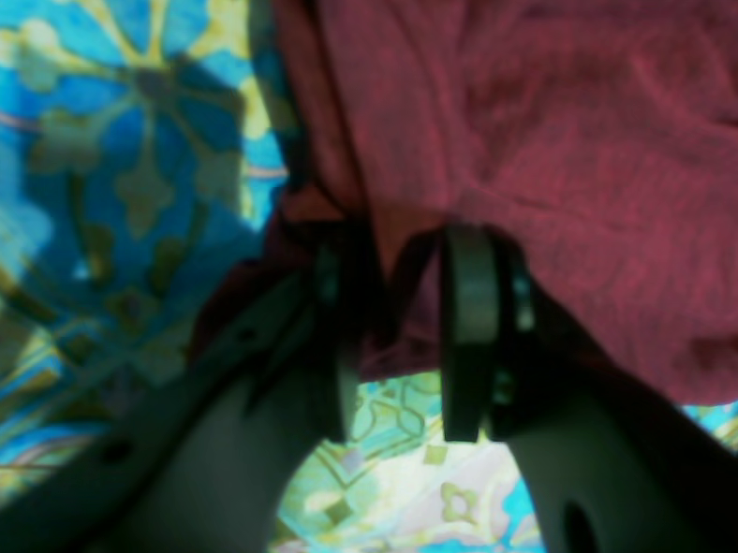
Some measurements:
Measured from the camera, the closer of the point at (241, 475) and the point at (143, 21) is the point at (241, 475).
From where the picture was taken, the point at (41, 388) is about 13.1 centimeters away.
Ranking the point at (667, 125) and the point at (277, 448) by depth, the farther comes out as the point at (667, 125).
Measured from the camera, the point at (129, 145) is 11.5 centimeters away.
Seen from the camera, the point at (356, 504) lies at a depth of 15.8 centimeters.
